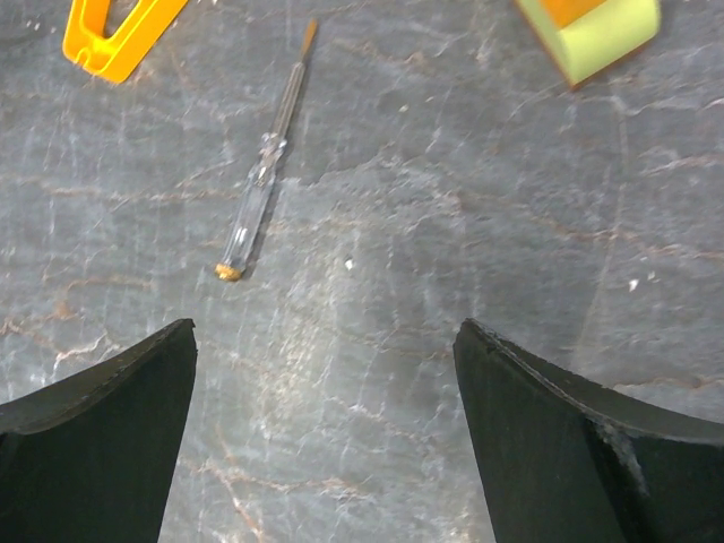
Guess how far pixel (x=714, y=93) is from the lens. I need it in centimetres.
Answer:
Roughly 19.3 cm from the viewpoint.
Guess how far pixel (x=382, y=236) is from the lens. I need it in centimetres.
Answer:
Roughly 22.7 cm from the viewpoint.
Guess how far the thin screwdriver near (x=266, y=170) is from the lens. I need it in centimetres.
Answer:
Roughly 23.6 cm from the viewpoint.
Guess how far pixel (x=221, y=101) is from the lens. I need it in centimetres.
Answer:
Roughly 25.0 cm from the viewpoint.
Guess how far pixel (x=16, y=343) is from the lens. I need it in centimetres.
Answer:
Roughly 28.9 cm from the viewpoint.
